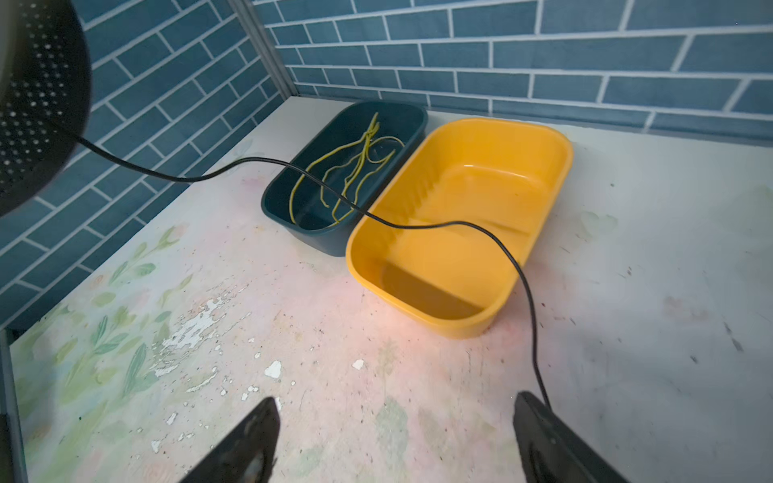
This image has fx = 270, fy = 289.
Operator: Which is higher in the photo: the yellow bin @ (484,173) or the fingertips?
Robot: The yellow bin @ (484,173).
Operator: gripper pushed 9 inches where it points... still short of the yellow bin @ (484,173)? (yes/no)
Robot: Yes.
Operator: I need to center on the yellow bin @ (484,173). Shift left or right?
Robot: Right.
